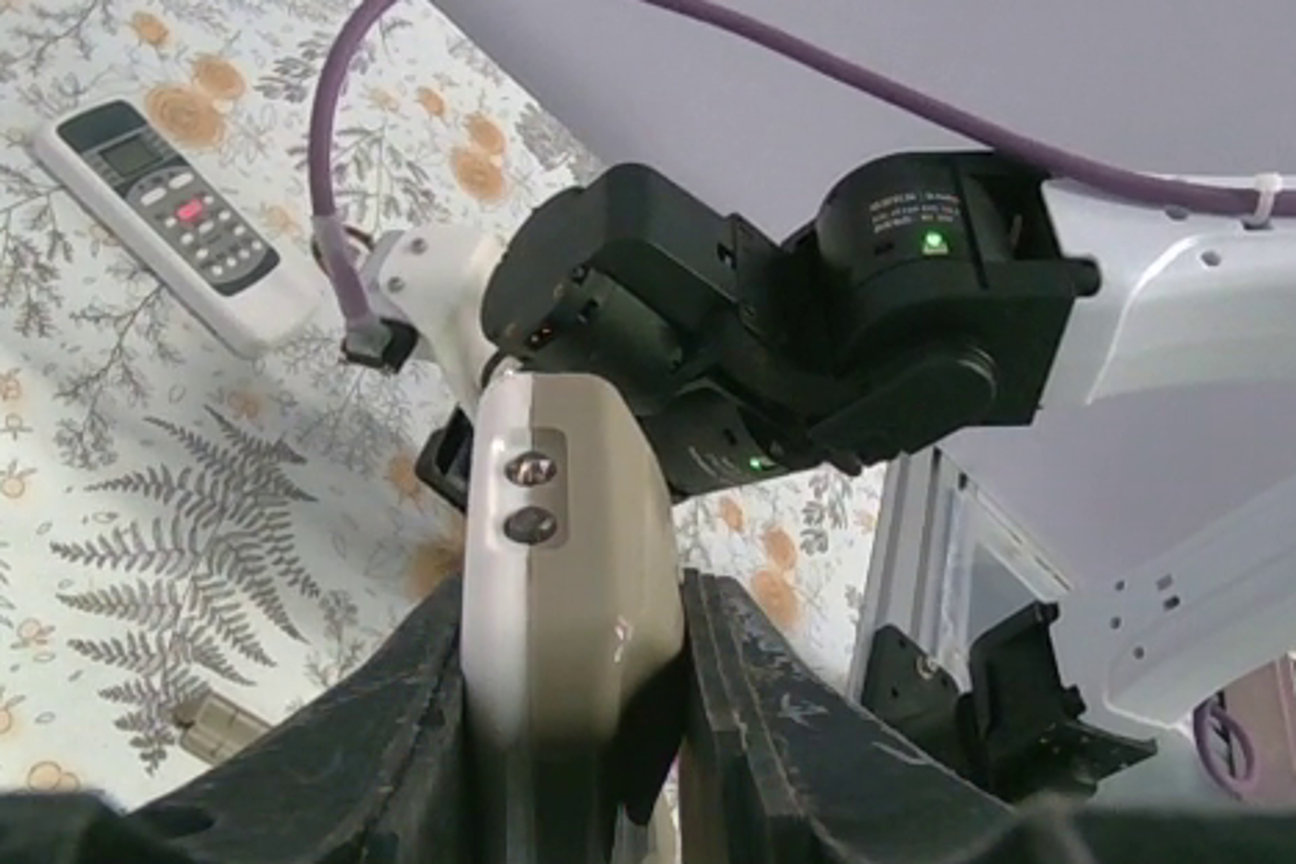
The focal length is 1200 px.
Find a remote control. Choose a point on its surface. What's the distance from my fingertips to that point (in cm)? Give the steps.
Where the fingertips would meet: pixel (600, 600), depth ≈ 14.9 cm
Remote control: pixel (247, 286), depth ≈ 53.0 cm
Forward = object depth − fingertip depth = 53.0 − 14.9 = 38.1 cm
Right of the fingertips ≈ -16.3 cm
Down from the fingertips ≈ -9.2 cm
Straight-line distance = √(forward² + right² + down²) = √(38.1² + (-16.3)² + (-9.2)²) = 42.4 cm
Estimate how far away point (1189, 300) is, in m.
0.343
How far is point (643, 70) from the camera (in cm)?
78.1
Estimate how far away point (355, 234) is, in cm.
61.0
